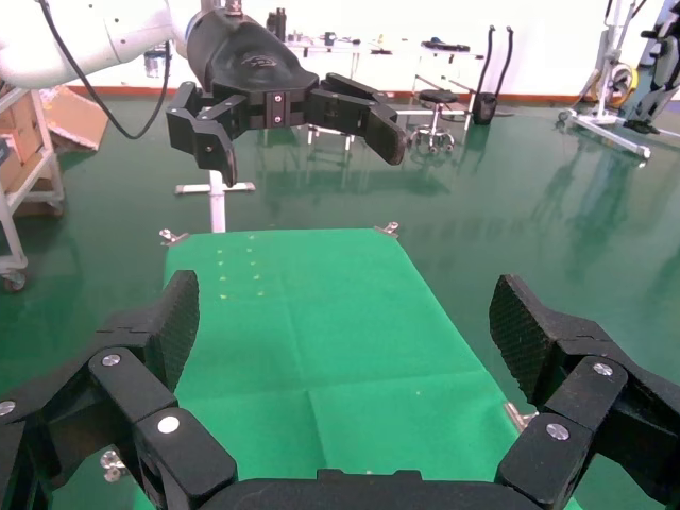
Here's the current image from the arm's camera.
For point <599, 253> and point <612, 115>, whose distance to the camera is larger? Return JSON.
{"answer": "point <612, 115>"}
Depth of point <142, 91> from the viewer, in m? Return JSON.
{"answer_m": 3.2}
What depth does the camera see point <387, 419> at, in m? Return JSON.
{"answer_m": 0.7}
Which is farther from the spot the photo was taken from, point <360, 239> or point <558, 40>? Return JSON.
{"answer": "point <558, 40>"}
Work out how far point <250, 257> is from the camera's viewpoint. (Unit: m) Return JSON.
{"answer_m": 1.1}
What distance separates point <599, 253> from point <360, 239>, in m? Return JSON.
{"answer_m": 1.6}
